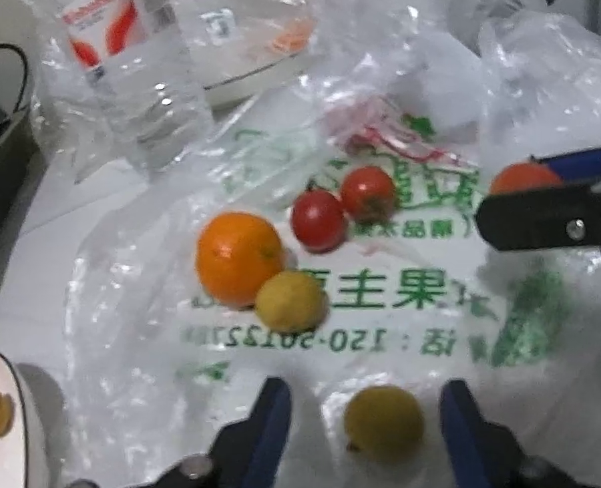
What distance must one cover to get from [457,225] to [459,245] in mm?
13

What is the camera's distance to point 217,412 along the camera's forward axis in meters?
0.151

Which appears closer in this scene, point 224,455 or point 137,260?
point 224,455

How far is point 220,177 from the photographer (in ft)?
0.701

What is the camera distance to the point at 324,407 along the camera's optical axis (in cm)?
14.0

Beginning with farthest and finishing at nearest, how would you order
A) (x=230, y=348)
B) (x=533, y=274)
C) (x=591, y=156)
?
1. (x=230, y=348)
2. (x=533, y=274)
3. (x=591, y=156)

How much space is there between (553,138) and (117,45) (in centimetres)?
25.5

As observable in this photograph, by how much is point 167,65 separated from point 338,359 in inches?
7.88

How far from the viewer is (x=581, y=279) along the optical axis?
0.462 feet

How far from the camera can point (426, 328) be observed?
15.2 cm

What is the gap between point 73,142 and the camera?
350mm

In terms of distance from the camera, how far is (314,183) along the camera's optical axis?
21.0 centimetres

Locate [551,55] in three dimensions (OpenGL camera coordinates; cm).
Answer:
(13.5, 11.2, -18.2)

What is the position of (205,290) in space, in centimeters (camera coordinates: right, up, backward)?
(-4.2, -2.0, -17.7)

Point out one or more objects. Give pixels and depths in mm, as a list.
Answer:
- small yellow-green fruit [384,424]: 112 mm
- crinkly printed plastic bag [432,292]: 164 mm

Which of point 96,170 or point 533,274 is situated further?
point 96,170

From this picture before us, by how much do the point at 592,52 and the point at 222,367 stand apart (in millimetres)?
248

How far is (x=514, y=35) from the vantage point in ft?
0.629
